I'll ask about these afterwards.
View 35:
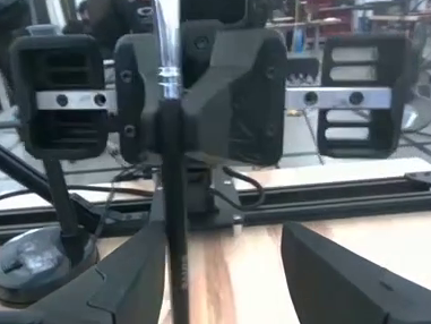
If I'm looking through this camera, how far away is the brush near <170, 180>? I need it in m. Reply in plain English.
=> Depth: 0.114 m.
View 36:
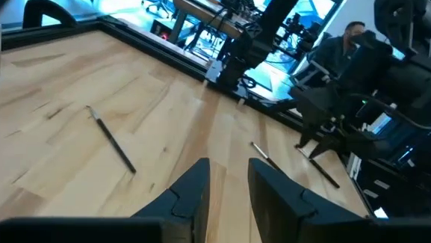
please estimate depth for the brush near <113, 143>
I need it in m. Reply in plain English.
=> It's roughly 0.324 m from the lens.
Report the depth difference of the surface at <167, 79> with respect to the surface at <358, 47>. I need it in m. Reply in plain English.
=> The surface at <167, 79> is 0.211 m farther back.
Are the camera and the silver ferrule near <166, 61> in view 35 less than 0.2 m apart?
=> yes
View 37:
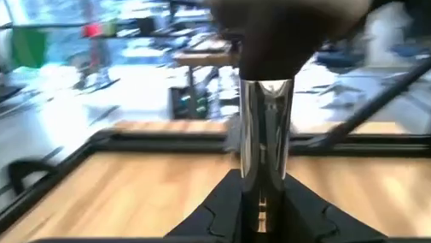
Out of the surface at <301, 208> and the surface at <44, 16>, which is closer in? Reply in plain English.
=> It's the surface at <301, 208>.
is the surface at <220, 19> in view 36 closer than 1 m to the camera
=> no
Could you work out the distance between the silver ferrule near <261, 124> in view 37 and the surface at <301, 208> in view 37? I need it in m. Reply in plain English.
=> Roughly 0.025 m in a straight line.
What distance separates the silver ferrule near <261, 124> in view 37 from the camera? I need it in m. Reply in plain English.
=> 0.075 m from the camera.
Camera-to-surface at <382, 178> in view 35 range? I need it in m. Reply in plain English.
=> Its depth is about 0.573 m.
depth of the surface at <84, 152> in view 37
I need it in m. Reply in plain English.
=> That's 0.597 m.
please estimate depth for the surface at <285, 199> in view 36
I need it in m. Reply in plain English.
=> That's 0.068 m.
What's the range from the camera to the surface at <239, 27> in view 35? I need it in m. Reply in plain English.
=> Estimated at 0.191 m.
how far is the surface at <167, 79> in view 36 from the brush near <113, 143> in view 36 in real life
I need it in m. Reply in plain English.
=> It comes to 0.279 m.
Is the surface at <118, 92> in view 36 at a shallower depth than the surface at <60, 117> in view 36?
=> no
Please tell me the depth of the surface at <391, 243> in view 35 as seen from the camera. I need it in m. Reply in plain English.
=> Looks like 0.454 m.
